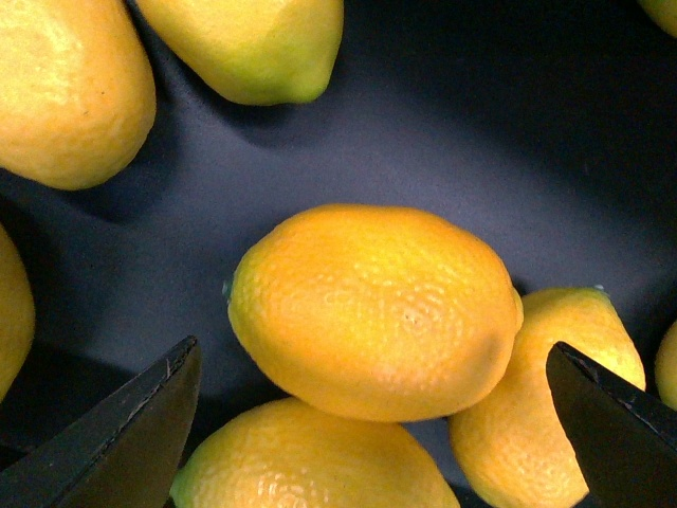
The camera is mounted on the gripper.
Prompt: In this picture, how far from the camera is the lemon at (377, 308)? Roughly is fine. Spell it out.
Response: eleven centimetres

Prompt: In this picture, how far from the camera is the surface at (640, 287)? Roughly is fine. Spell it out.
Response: nineteen centimetres

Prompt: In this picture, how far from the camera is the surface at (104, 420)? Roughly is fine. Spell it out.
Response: seven centimetres

